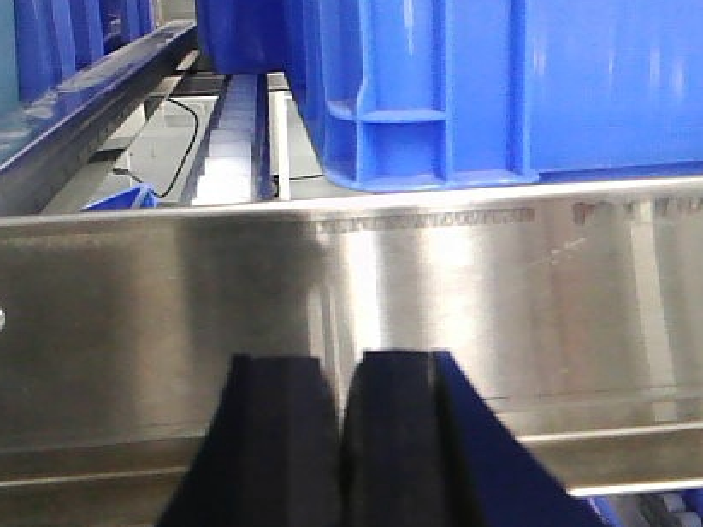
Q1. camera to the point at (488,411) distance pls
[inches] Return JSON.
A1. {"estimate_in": 3.9}

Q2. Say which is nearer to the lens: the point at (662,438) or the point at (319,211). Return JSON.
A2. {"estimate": "point at (319,211)"}

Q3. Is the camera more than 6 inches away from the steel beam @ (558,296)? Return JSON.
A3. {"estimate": true}

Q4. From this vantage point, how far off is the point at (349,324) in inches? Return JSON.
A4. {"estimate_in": 9.3}

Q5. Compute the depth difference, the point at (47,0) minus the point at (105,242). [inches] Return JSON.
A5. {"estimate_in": 11.7}

